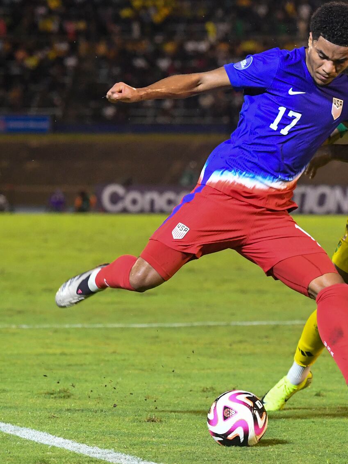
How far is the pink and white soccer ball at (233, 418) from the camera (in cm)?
908.6
